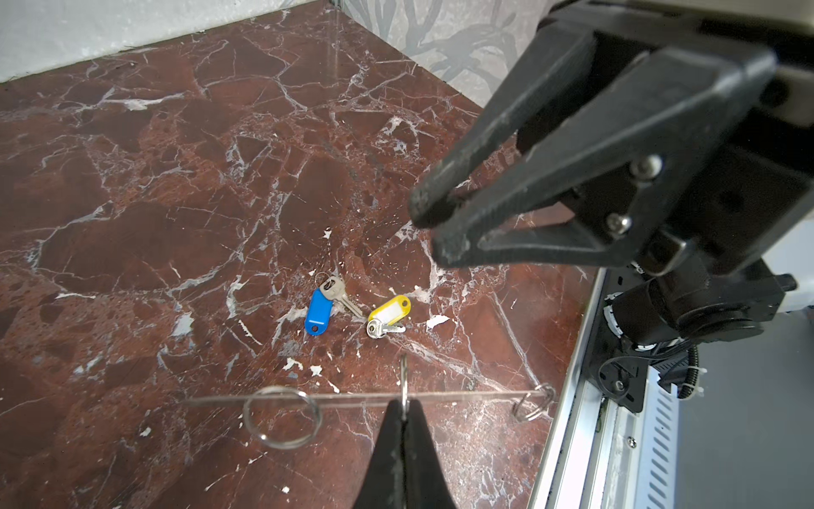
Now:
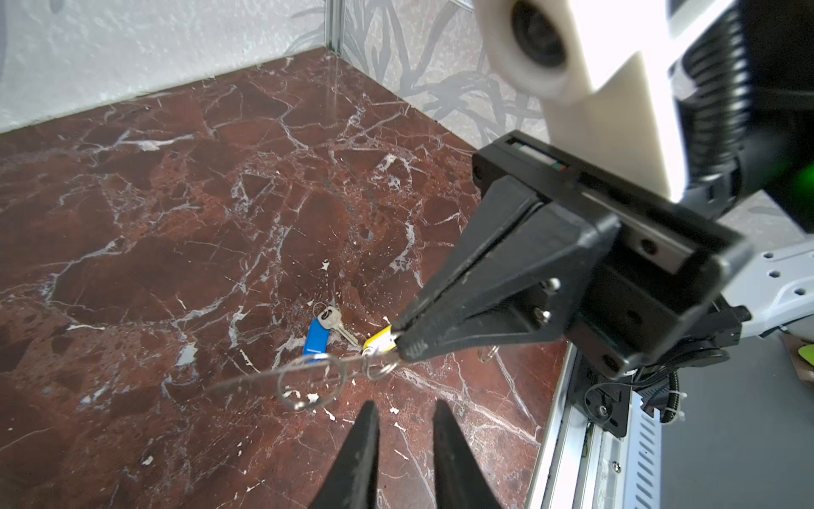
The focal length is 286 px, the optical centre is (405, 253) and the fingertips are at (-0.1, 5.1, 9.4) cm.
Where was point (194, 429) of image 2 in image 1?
[193, 401]
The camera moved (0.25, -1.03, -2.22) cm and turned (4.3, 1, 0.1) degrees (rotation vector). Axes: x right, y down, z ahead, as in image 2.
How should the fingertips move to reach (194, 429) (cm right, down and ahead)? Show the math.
Same point in image 1: (193, 401)
Lens distortion: small
With the camera's turn undone = (193, 401) rotated by (-4.3, -1, -0.1) degrees = (176, 432)
Parallax in x = 176 - 194 = -18 px
Pixels from centre = 176 - 405 = -229 px
Depth = (focal length * move right - pixels from centre * move ahead) / parallax = (286 * 0.25 - (-229) * (-2.22)) / (-18) = (71.5 - 508.38) / (-18) = -436.88 / (-18) = 24.3 cm
Right of the camera ≈ -18.0 cm
Down from the camera ≈ 14.1 cm
Offset = (right, down, depth) - fingertips = (-18.0, 14.1, 24.3) - (-0.1, 5.1, 9.4) = (-17.9, 9.0, 14.9) cm
Is that point where the fingertips would close? no
